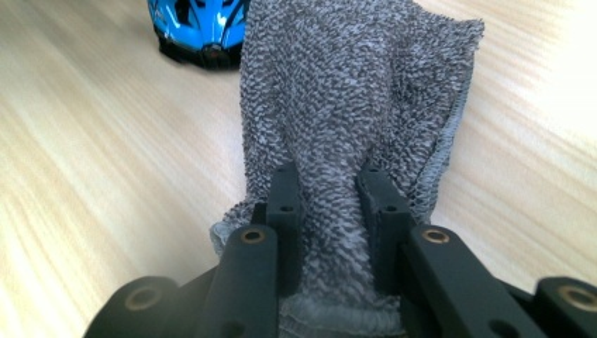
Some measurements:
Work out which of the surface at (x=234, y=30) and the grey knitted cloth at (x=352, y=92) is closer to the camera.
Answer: The grey knitted cloth at (x=352, y=92)
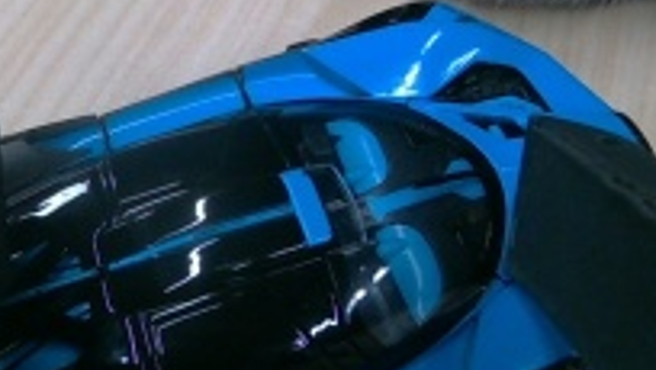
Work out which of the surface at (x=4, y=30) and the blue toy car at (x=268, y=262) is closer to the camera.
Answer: The blue toy car at (x=268, y=262)
